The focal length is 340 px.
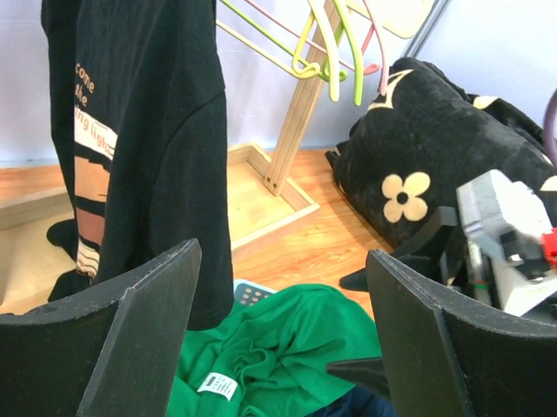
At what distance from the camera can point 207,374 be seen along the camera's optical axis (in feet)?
1.09

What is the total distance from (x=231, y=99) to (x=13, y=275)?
0.52m

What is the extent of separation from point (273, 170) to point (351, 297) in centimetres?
31.0

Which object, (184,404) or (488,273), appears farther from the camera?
(184,404)

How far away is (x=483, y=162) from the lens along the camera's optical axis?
0.59 meters

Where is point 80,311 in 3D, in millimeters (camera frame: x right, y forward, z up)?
(-43, 72, -21)

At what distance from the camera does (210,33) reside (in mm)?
185

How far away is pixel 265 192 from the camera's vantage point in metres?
0.76

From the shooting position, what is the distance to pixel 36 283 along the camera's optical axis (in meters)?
0.47

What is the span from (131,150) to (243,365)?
0.848 feet

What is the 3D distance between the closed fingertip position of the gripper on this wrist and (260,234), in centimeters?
46.6

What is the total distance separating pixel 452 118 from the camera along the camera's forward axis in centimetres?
64.4

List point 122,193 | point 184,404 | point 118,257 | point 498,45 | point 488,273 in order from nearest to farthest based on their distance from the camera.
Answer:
point 488,273 → point 122,193 → point 118,257 → point 184,404 → point 498,45

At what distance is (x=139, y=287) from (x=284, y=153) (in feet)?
2.07

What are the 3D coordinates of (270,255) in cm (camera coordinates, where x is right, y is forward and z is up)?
(-2.6, 65.1, -8.4)

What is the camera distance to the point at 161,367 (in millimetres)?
107

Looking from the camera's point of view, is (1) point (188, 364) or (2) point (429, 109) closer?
(1) point (188, 364)

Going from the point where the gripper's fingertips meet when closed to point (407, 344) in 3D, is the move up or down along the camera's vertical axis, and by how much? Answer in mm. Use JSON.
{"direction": "down", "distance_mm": 21}

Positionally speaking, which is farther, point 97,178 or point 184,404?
point 97,178

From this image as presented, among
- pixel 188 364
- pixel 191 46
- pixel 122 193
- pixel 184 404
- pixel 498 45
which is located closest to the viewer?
pixel 191 46

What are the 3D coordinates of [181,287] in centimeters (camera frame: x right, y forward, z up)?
(-3.8, 12.6, -2.8)

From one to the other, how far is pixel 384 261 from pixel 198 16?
0.16 m

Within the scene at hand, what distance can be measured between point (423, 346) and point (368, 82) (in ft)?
3.05

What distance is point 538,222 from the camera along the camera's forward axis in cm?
16.8

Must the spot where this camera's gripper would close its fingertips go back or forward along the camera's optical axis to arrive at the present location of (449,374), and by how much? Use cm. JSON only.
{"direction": "back", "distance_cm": 7.5}

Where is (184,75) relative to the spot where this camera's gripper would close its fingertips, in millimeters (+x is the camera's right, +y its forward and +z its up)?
(-55, 40, 95)

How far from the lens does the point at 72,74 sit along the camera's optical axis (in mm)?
395
